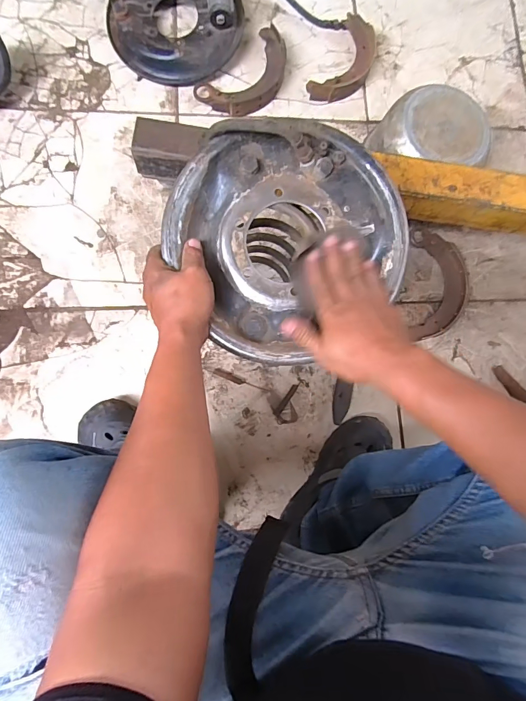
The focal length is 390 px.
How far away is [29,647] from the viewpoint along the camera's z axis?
0.23 meters

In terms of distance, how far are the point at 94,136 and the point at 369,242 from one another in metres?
0.62

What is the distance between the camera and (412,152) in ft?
2.27

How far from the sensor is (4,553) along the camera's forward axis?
8.82 inches

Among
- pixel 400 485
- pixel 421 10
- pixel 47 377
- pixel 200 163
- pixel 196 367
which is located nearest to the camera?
pixel 196 367

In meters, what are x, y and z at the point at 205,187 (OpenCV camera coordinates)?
(-0.064, -0.184, 0.438)

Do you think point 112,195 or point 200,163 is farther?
point 112,195

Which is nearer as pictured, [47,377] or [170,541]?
[170,541]

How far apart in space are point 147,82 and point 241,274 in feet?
1.99

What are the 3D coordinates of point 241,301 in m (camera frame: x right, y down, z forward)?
(-0.024, -0.056, 0.448)

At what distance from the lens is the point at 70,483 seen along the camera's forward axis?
27.0 centimetres

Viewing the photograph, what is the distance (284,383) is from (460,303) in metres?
0.38

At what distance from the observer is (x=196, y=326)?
1.250 ft

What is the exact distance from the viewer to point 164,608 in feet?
0.74

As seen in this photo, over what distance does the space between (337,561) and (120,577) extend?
24.2 centimetres

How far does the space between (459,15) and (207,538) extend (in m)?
1.20

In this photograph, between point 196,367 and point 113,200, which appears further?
point 113,200

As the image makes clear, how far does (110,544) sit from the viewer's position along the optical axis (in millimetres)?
245

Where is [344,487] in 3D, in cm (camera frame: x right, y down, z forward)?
(11.6, 19.5, 55.1)

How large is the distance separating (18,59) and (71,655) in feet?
3.23

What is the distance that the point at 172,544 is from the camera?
251mm

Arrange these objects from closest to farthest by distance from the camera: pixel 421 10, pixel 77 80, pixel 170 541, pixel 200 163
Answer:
1. pixel 170 541
2. pixel 200 163
3. pixel 77 80
4. pixel 421 10

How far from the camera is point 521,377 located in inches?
30.81
